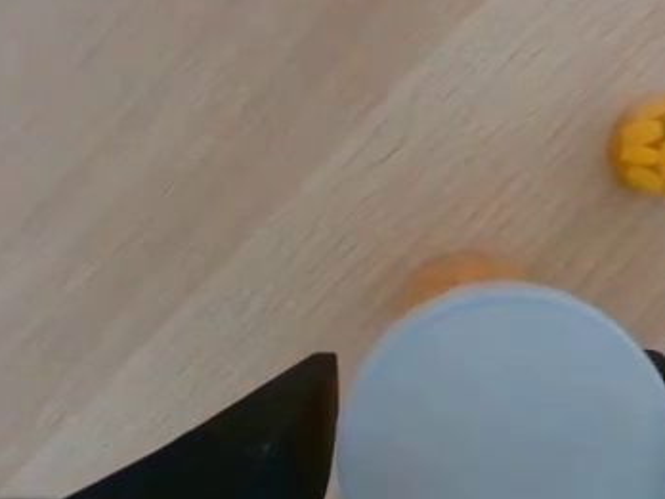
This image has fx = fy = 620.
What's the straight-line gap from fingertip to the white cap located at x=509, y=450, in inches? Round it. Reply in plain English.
Straight-line range from the fingertips to the white cap located at x=509, y=450: 1 inch.
